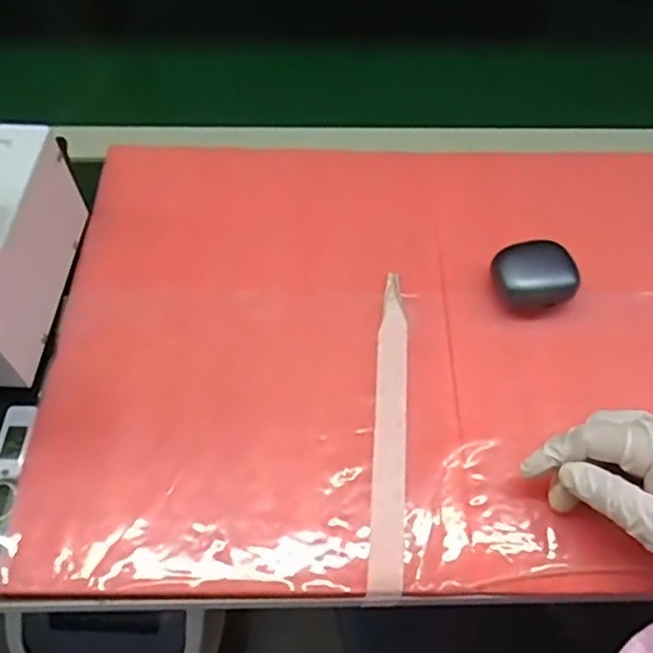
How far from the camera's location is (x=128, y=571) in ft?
1.191

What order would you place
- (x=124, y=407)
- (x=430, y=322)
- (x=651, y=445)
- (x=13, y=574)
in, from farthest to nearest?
(x=430, y=322), (x=124, y=407), (x=13, y=574), (x=651, y=445)

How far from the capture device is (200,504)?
1.257 feet

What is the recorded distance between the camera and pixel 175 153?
21.16 inches

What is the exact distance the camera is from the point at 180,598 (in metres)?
0.360

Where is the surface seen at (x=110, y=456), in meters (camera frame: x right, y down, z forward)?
(-0.132, 0.079, 0.401)

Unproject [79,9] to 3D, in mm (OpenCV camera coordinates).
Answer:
(-340, -437, 926)

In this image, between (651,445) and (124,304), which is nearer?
(651,445)

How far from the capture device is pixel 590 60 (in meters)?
0.773

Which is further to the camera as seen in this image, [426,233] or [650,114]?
[650,114]

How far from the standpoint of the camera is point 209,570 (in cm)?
36.1

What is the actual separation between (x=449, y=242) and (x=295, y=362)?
0.501ft

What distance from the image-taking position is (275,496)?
384 mm

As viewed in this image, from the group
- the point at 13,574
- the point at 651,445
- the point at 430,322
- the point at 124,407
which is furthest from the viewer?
the point at 430,322

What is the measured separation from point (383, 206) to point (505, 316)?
12.4cm

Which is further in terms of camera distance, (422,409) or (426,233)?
(426,233)

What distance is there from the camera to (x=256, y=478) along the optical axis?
0.388 m

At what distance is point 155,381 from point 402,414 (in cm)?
15.9

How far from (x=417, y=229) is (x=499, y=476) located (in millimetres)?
194

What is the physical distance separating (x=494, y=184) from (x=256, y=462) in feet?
0.934

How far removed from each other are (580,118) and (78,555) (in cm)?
80.5

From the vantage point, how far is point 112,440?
405 mm

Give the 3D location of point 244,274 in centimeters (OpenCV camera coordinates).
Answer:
(-5.8, -3.7, 46.8)
